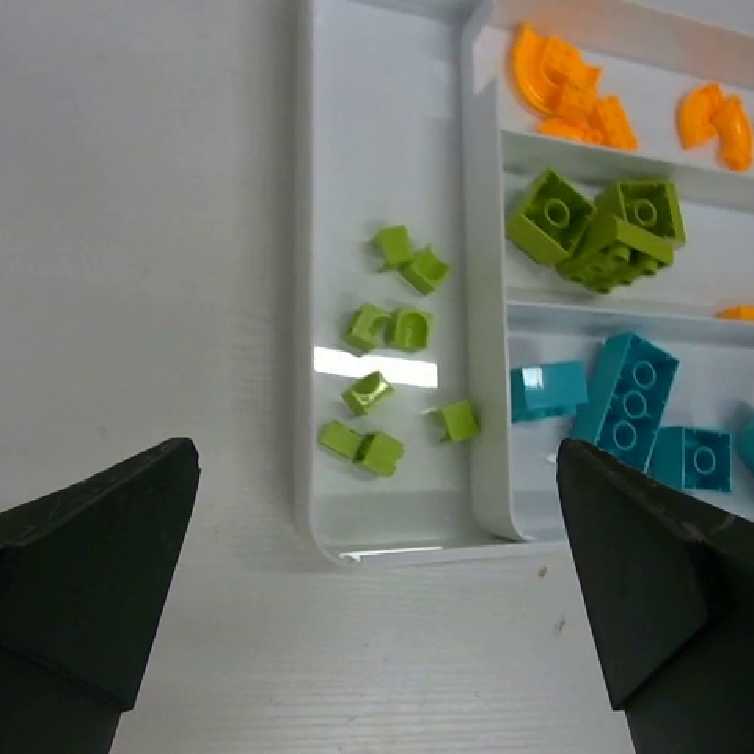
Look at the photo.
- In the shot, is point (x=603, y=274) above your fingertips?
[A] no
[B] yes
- [B] yes
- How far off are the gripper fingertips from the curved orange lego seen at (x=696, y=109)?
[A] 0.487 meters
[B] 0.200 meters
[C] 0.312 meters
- [C] 0.312 meters
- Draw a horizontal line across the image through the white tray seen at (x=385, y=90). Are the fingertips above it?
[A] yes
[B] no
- [B] no
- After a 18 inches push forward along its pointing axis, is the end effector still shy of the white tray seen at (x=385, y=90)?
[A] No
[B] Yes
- [A] No
